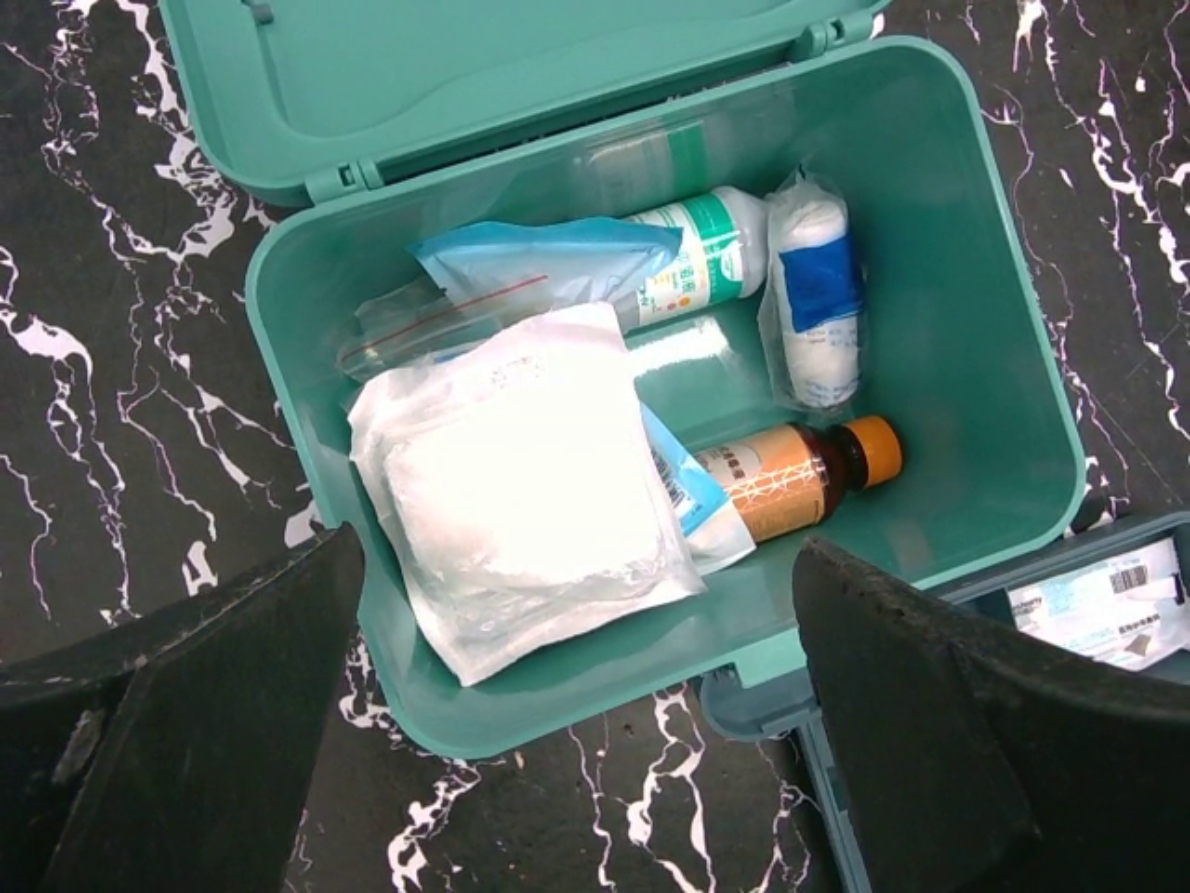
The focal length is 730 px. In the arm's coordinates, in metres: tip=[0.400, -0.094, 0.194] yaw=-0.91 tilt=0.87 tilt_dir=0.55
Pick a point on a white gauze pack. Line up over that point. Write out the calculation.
White gauze pack: pixel (502, 456)
Where the gripper would land: (545, 509)
Error right in the image ≈ -0.013 m
Error up in the image ≈ 0.016 m
Image right, in the arm's axes = (cos(yaw), sin(yaw)) = (cos(-0.91), sin(-0.91)) = (0.614, -0.790)
Image up, in the arm's axes = (-sin(yaw), cos(yaw)) = (0.790, 0.614)
Move = error right × image right + error up × image up = -0.013 × (0.614, -0.790) + 0.016 × (0.790, 0.614) = (0.005, 0.020) m
Target = tip + move = (0.400, -0.094) + (0.005, 0.020) = (0.405, -0.074) m
Length of the move = √(0.005² + 0.020²) = 0.021 m
Lined up to begin with (within 0.02 m)? 0.021 ≥ 0.02, so no
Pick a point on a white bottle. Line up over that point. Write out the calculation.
White bottle: pixel (720, 265)
Where the gripper would land: (545, 509)
Error right in the image ≈ 0.073 m
Error up in the image ≈ 0.090 m
Image right, in the arm's axes = (cos(yaw), sin(yaw)) = (cos(-0.91), sin(-0.91)) = (0.614, -0.790)
Image up, in the arm's axes = (-sin(yaw), cos(yaw)) = (0.790, 0.614)
Move = error right × image right + error up × image up = 0.073 × (0.614, -0.790) + 0.090 × (0.790, 0.614) = (0.116, -0.002) m
Target = tip + move = (0.400, -0.094) + (0.116, -0.002) = (0.516, -0.096) m
Length of the move = √(0.116² + (-0.002)²) = 0.116 m
Lined up to begin with (within 0.02 m)? 0.116 ≥ 0.02, so no
